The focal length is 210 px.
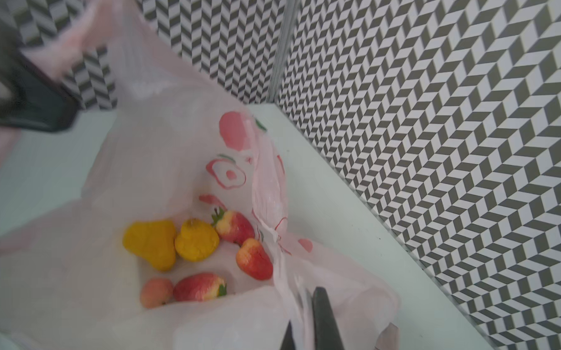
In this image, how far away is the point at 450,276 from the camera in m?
0.454

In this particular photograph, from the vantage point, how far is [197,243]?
0.307 m

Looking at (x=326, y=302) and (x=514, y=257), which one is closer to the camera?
(x=326, y=302)

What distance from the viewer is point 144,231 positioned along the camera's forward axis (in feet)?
0.958

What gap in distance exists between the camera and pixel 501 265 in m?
0.380

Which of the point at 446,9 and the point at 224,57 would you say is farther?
the point at 224,57

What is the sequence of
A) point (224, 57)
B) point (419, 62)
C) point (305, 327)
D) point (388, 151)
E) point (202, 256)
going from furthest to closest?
point (224, 57)
point (388, 151)
point (419, 62)
point (202, 256)
point (305, 327)

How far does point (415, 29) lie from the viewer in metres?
0.408

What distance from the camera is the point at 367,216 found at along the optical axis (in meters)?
0.571

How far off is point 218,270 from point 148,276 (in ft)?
0.294

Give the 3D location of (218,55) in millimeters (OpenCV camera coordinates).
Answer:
(-178, -326, 629)

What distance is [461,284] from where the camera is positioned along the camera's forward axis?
1.446 feet

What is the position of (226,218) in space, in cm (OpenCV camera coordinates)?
(-8.3, 6.3, 32.9)

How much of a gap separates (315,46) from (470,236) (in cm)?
57.8

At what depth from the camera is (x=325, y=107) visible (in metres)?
0.620

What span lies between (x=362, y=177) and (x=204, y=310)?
0.471m

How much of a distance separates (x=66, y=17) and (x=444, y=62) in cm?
73.4

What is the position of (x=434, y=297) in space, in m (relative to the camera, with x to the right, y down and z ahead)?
(0.349, 0.262, 0.457)

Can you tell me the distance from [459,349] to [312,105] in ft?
2.109

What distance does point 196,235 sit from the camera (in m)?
0.308

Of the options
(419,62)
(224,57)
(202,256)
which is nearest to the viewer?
(202,256)

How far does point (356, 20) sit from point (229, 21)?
1.098 ft

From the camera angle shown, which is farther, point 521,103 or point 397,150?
point 397,150
